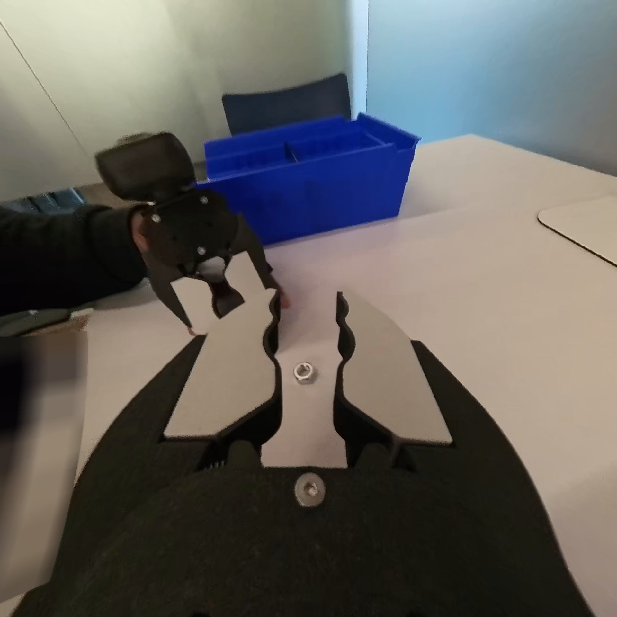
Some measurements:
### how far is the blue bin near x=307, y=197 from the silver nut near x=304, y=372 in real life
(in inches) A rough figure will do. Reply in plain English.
Around 9 inches.

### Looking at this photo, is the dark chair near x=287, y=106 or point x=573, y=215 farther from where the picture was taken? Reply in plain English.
The dark chair near x=287, y=106 is farther.

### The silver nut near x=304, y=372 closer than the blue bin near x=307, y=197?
yes

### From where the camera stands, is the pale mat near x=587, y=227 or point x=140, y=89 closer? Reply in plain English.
Going with the pale mat near x=587, y=227.

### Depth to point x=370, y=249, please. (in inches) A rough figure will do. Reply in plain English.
Approximately 13 inches.

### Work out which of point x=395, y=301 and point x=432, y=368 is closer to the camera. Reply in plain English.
Looks like point x=432, y=368.

